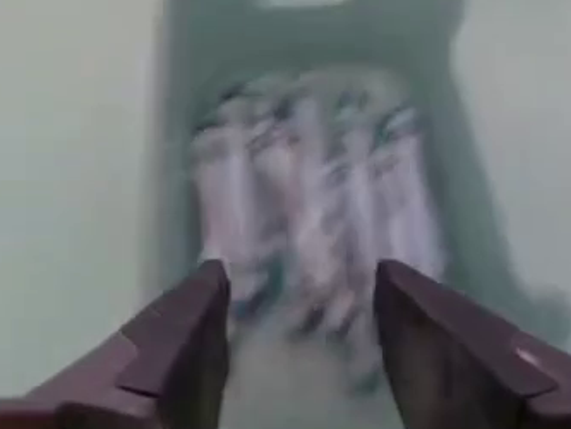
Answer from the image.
In this picture, how far from the camera is point x=98, y=289? I need it in centimeters. Roughly is fine.
=> 22
Find the depth of point x=2, y=64. I need it in centimeters. Roughly is fine.
=> 28
Which is closer to where the photo was taken from, point x=93, y=76 or point x=384, y=412?
=> point x=384, y=412
Tell me the distance from the viewpoint to point x=153, y=345. I need it in centimeters. Roughly is fine.
=> 7
Distance between point x=93, y=76 and point x=2, y=64 please
I need it in centimeters. Roughly is fine.
=> 5
